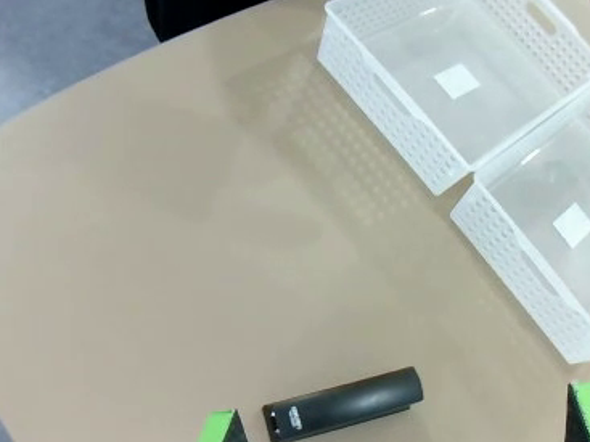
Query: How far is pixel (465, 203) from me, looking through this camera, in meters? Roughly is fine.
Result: Around 0.52 m
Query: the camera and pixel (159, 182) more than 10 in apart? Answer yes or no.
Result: Yes
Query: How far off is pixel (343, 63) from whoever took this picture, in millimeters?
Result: Around 562 mm
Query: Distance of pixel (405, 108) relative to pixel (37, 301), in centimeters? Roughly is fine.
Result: Around 36 cm
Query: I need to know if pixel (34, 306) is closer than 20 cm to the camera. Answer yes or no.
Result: No
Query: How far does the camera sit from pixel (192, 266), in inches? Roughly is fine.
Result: Around 19 in
